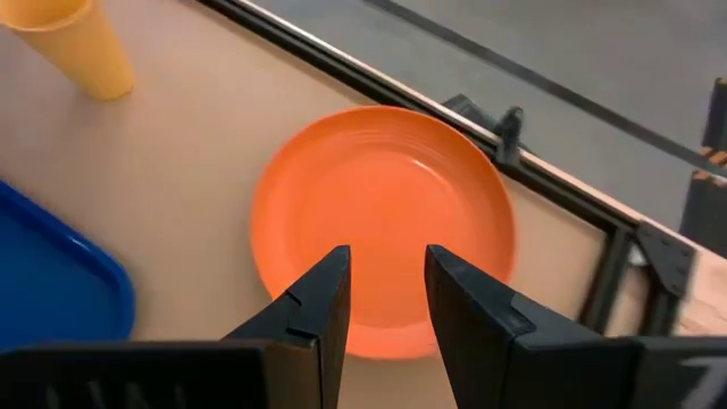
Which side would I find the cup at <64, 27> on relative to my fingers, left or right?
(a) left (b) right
a
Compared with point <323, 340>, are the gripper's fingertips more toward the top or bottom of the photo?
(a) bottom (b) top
b
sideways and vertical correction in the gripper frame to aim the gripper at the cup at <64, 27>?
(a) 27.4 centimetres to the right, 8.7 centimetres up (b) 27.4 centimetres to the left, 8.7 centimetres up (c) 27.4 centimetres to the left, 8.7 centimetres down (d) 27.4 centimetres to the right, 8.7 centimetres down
b
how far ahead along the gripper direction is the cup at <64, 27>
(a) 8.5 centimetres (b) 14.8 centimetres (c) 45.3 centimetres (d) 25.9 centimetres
d
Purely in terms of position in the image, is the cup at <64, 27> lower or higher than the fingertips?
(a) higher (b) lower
a
